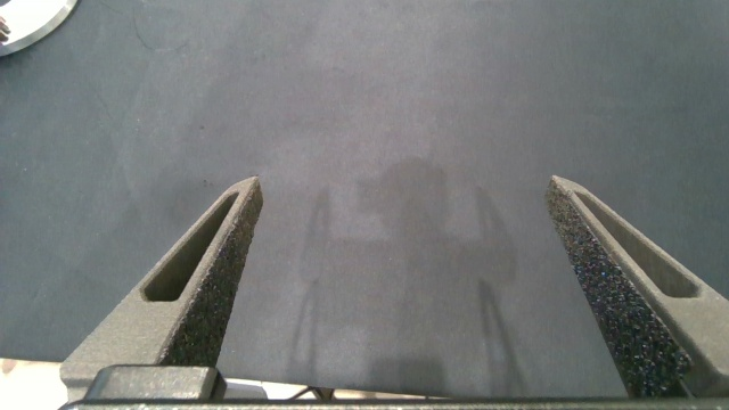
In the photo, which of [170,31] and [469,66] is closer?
[469,66]

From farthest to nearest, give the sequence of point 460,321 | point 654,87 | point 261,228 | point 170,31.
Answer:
1. point 170,31
2. point 654,87
3. point 261,228
4. point 460,321

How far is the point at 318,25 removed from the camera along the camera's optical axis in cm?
29.7

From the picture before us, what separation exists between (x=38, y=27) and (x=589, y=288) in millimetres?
419

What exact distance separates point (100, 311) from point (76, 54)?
0.703ft

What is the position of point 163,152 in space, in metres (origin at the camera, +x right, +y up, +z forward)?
(-0.146, 0.038, 0.260)

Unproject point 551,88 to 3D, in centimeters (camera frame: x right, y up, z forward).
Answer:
(13.3, 8.6, 26.8)

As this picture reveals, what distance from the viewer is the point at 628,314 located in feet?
0.271

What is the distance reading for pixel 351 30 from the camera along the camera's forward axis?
0.964ft

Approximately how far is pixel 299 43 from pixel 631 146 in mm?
253

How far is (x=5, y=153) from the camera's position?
0.871ft

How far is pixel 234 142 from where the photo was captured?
0.261m

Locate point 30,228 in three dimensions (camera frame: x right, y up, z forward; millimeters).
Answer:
(-225, -15, 244)

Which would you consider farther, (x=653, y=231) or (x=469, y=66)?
(x=469, y=66)

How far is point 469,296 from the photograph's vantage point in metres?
0.217

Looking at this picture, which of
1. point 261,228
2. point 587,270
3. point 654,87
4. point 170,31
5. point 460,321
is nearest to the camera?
point 587,270

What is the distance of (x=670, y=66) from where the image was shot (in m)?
0.272

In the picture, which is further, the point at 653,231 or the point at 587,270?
the point at 653,231

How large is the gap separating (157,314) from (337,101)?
0.221 meters

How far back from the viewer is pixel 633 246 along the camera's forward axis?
0.305 ft

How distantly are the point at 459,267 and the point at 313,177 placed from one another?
0.111 metres

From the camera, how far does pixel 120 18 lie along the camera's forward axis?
0.308 metres

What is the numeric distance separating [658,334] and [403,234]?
0.537 feet
